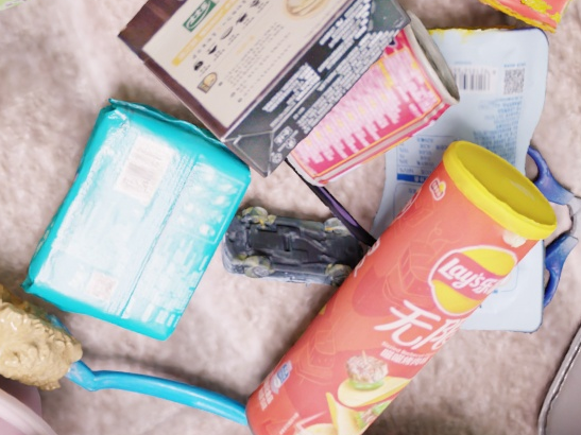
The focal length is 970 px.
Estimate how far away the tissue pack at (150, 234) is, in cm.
56.3
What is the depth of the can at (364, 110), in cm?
54.9
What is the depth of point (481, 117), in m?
0.581
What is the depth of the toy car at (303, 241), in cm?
59.4
